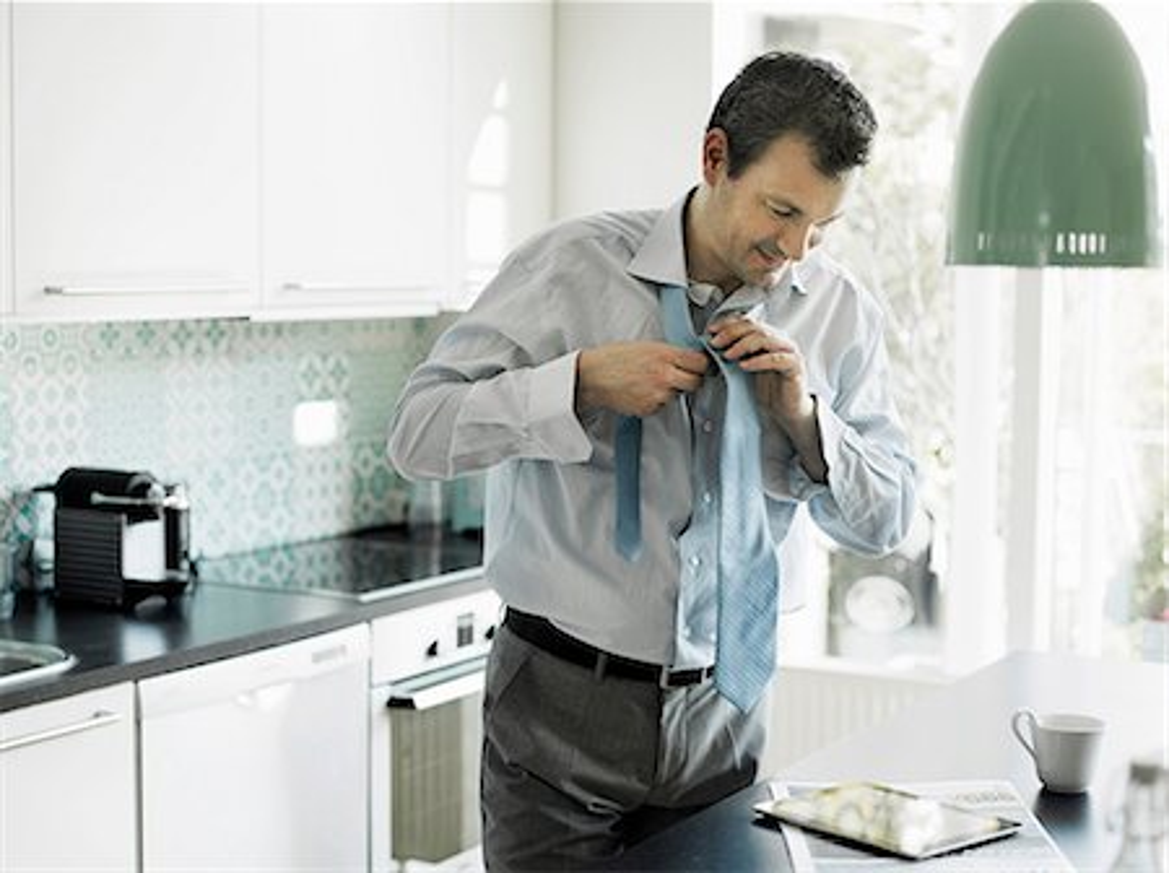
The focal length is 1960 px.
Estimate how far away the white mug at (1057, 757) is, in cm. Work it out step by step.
Endpoints: (1011, 729), (1104, 729)
Real span ≈ 10.8 cm
Span in the image = 1104 - 1011 = 93 px
Distance from the camera = focal length · real span / span in the image = 1960 · 10.8 / 93 = 227.6 cm
